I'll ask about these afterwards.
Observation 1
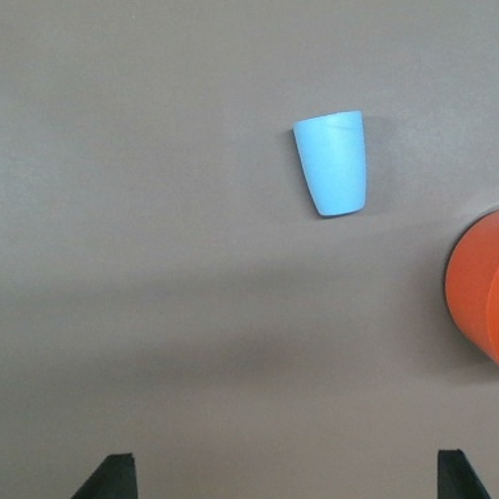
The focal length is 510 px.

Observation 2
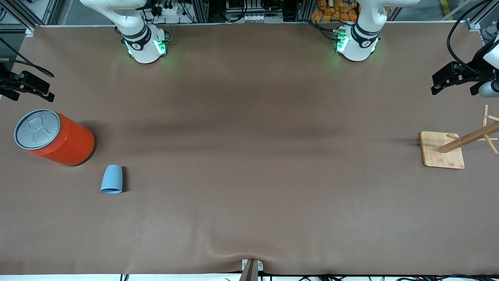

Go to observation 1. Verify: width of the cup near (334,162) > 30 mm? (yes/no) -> yes
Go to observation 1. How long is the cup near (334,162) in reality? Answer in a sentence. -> A ruler laid along the cup near (334,162) would read about 105 mm.
